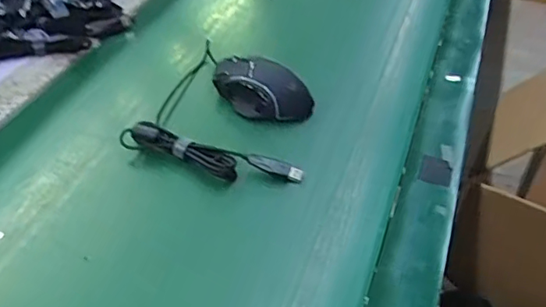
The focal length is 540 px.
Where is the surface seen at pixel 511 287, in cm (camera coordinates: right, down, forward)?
(46.7, 26.2, 105.3)

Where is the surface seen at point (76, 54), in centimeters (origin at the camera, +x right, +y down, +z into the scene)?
(-23.1, -11.6, 62.9)

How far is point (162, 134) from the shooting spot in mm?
511

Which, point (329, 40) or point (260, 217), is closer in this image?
point (260, 217)

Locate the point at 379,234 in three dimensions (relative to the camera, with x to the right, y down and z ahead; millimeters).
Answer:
(88, 67, 444)

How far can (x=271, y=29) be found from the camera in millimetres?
1225

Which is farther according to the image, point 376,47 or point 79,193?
point 376,47

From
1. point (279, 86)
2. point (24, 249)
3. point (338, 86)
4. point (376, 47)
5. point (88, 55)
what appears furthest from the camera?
point (338, 86)

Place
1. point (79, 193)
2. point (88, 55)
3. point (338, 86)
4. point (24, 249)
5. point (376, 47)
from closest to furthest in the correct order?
point (24, 249), point (79, 193), point (88, 55), point (376, 47), point (338, 86)

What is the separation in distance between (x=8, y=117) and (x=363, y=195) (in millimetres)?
371

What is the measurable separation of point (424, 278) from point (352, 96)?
100.7cm

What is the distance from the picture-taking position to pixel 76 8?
0.68m

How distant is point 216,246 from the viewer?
0.46 metres

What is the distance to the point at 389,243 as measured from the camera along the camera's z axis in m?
0.44

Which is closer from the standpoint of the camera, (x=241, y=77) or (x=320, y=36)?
(x=241, y=77)

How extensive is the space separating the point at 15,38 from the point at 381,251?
1.572 feet

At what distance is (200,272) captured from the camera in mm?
445

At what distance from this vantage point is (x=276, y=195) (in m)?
0.48

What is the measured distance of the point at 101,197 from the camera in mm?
482

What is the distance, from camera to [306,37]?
121.7 cm

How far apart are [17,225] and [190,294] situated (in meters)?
0.16

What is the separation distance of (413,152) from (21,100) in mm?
414

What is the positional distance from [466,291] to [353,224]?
758 millimetres
